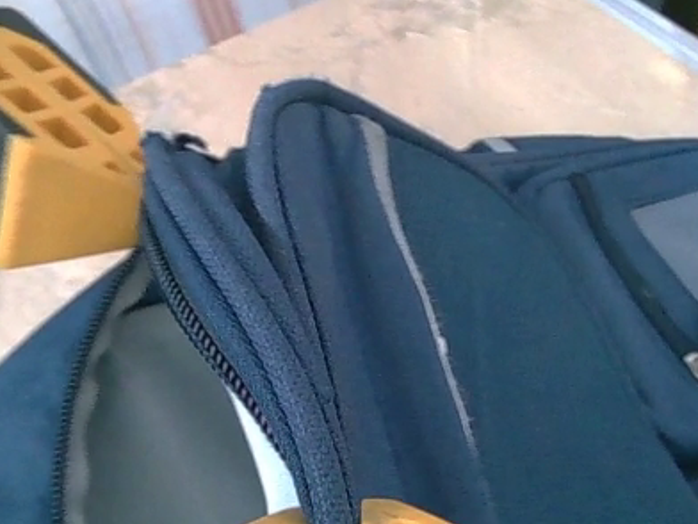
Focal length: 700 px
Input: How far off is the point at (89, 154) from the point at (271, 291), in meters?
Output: approximately 0.096 m
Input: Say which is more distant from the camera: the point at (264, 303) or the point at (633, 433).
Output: the point at (633, 433)
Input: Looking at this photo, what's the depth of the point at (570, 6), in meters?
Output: approximately 0.539 m
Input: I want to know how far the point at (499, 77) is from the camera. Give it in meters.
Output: approximately 0.502 m
